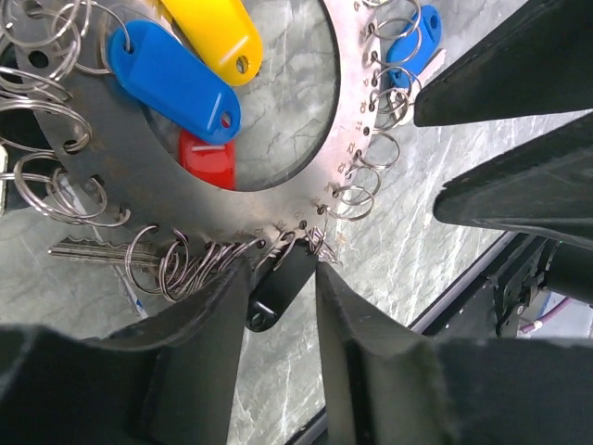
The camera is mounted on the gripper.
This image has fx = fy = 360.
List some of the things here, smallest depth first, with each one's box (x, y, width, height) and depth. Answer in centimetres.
1. silver key ring: [0, 66, 72, 36], 9.3 cm
2. silver key ring: [0, 99, 92, 55], 9.8 cm
3. blue key tag: [107, 20, 134, 125], 10.5 cm
4. metal ring plate: [36, 0, 344, 242], 11.5 cm
5. silver key: [48, 236, 112, 32], 11.6 cm
6. yellow key tag: [161, 0, 102, 86], 11.7 cm
7. silver key ring: [124, 224, 36, 71], 12.2 cm
8. red key tag: [179, 130, 56, 60], 13.2 cm
9. silver key ring: [368, 0, 54, 41], 16.8 cm
10. blue key tag: [386, 6, 56, 82], 18.6 cm

